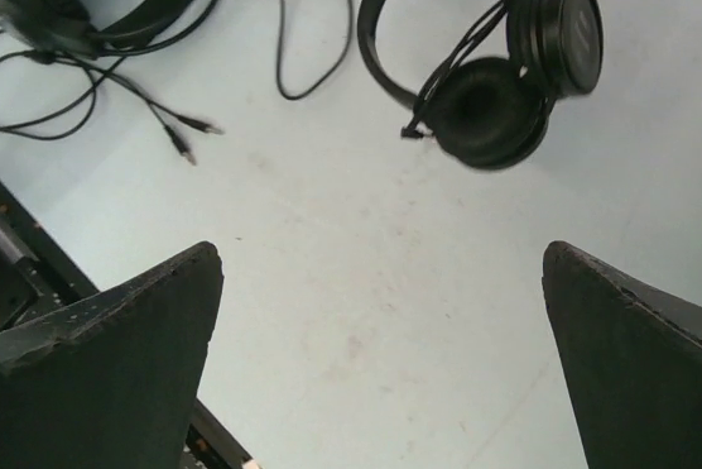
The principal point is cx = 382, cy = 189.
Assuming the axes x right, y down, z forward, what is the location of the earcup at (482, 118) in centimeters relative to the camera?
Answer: [5.8, -4.1, 31.6]
